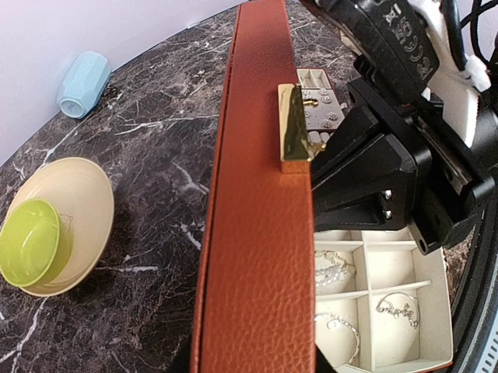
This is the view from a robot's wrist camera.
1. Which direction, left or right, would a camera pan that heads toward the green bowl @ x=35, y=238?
left
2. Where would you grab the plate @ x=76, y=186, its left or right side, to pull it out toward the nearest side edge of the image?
left
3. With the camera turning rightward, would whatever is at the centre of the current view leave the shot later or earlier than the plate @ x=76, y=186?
later
